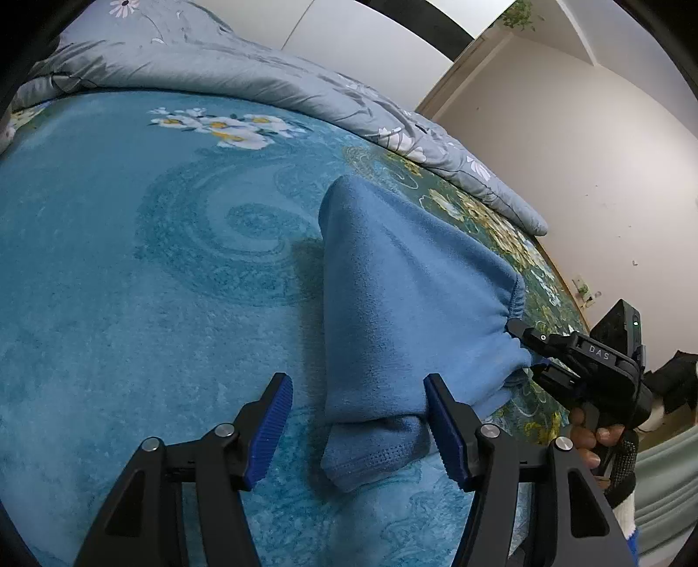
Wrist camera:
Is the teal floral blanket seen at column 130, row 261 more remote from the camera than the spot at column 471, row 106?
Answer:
No
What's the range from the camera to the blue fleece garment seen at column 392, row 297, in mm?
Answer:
About 129 mm from the camera.
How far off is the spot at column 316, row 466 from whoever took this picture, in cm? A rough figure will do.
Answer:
Roughly 11 cm from the viewpoint.
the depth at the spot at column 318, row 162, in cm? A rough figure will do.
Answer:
Maybe 29 cm.
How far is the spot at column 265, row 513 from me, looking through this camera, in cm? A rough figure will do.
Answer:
Maybe 9 cm.
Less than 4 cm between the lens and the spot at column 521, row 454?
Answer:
No
